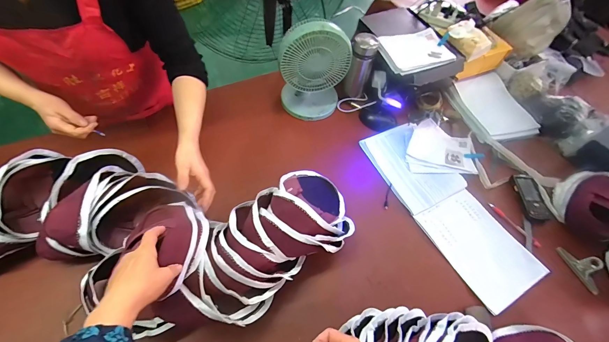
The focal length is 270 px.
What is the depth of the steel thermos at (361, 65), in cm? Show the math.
Edges: (368, 33), (351, 97)
Actual span parallel to the image plane: about 23.3 cm
Apparent span = sqrt((368 - 351)^2 + (97 - 33)^2) = 66 px
Depth = focal length * actual span / apparent span = 270 * 23.3 / 66 = 95.3 cm
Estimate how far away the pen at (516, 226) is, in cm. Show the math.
Edges: (488, 203), (540, 246)
Actual span parallel to the image plane: about 19.5 cm
Apparent span = sqrt((540 - 488)^2 + (246 - 203)^2) = 67 px
Depth = focal length * actual span / apparent span = 270 * 19.5 / 67 = 78.6 cm
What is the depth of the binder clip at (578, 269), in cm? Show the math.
Edges: (557, 247), (597, 294)
Actual span parallel to the image plane: about 16.2 cm
Apparent span = sqrt((597 - 557)^2 + (294 - 247)^2) = 62 px
Depth = focal length * actual span / apparent span = 270 * 16.2 / 62 = 70.5 cm
